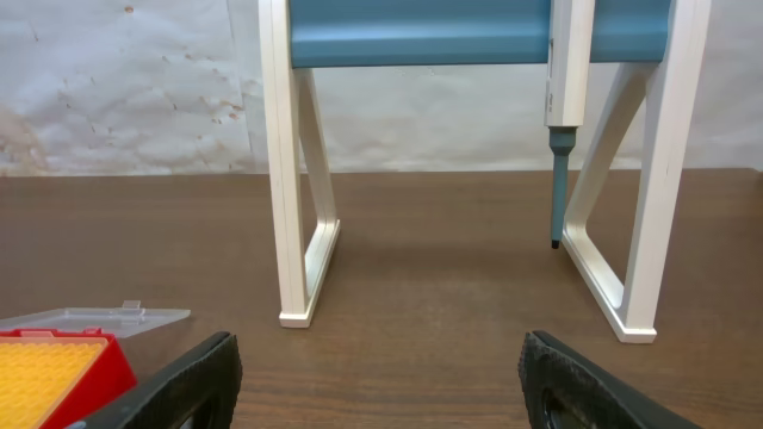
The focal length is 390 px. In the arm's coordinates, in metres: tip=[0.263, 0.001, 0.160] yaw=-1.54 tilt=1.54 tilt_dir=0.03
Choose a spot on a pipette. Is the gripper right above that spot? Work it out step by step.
Pipette: at (560, 131)
Going straight down, the gripper lands: below the picture
Error right in the picture ≈ 0.118 m
Error up in the picture ≈ 0.186 m
Picture right, in the arm's axes = (cos(yaw), sin(yaw)) = (cos(-1.54), sin(-1.54)) = (0.031, -1.000)
Picture up, in the arm's axes = (-sin(yaw), cos(yaw)) = (1.000, 0.031)
Move = error right · picture right + error up · picture up = 0.118 · (0.031, -1.000) + 0.186 · (1.000, 0.031) = (0.190, -0.112) m
Target = tip + move = (0.263, 0.001) + (0.190, -0.112) = (0.453, -0.111) m
Length of the move = √(0.190² + (-0.112)²) = 0.221 m
Lined up (within 0.02 m)? 0.221 ≥ 0.02, so no
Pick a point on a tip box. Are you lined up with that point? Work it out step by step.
Tip box: at (54, 365)
Going straight down, the gripper lands: below the picture
Error right in the picture ≈ -0.212 m
Error up in the picture ≈ 0.092 m
Picture right, in the arm's axes = (cos(yaw), sin(yaw)) = (cos(-1.54), sin(-1.54)) = (0.031, -1.000)
Picture up, in the arm's axes = (-sin(yaw), cos(yaw)) = (1.000, 0.031)
Move = error right · picture right + error up · picture up = -0.212 · (0.031, -1.000) + 0.092 · (1.000, 0.031) = (0.085, 0.215) m
Target = tip + move = (0.263, 0.001) + (0.085, 0.215) = (0.348, 0.216) m
Length of the move = √(0.085² + 0.215²) = 0.231 m
Lined up (within 0.02 m)? 0.231 ≥ 0.02, so no
